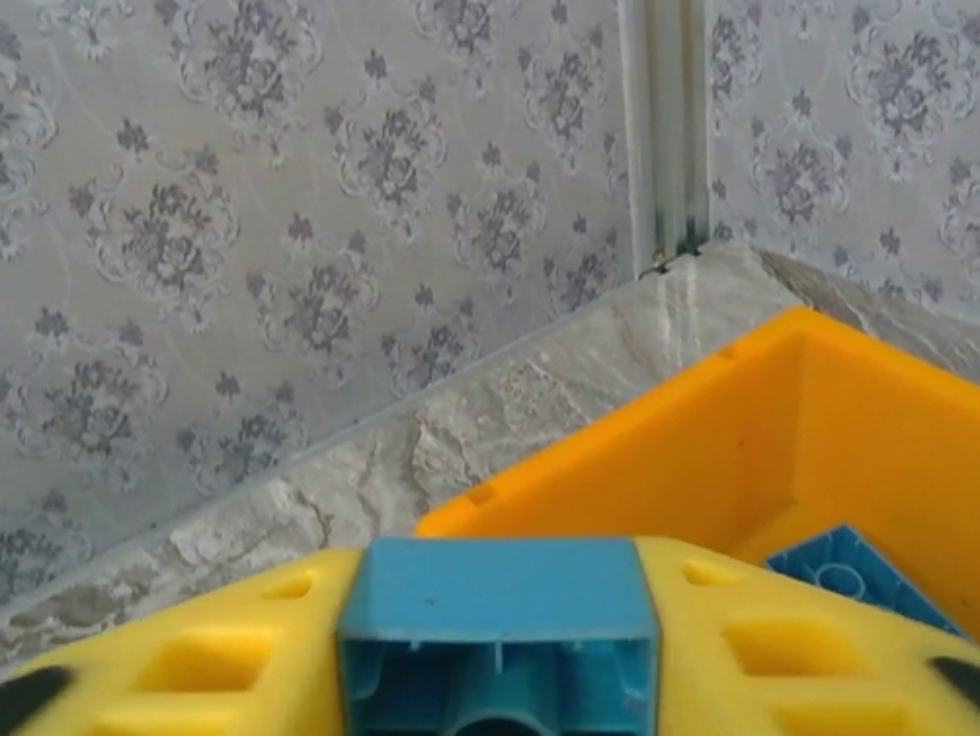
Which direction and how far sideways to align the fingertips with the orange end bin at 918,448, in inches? right 4.8in
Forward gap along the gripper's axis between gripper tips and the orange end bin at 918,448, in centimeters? about 10.5cm
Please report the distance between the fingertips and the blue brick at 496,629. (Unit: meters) about 0.020m
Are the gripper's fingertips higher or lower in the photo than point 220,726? higher
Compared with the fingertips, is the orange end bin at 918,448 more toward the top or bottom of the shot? top
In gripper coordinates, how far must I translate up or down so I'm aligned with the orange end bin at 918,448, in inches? down 2.3in
